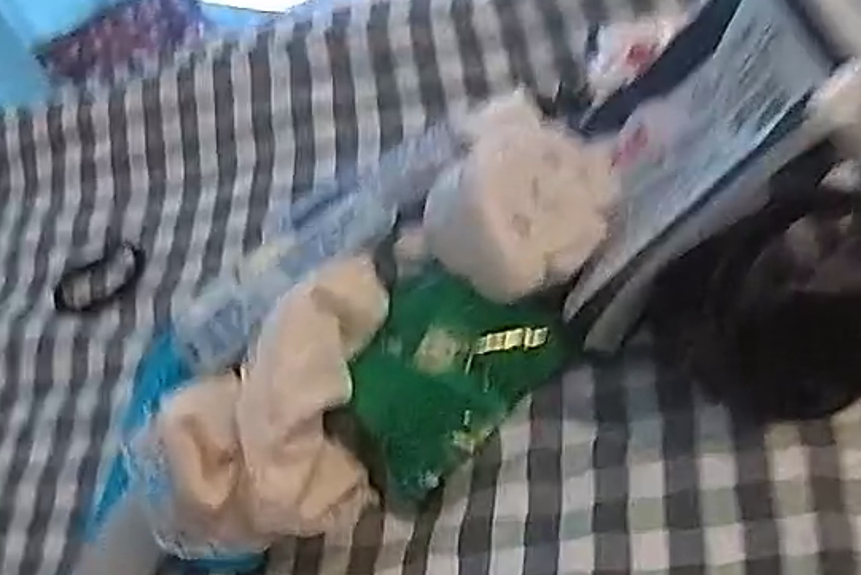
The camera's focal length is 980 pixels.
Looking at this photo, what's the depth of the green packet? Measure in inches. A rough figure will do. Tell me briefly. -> 11 inches, roughly.
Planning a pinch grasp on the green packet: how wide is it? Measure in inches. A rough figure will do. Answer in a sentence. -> That'd be about 2 inches.
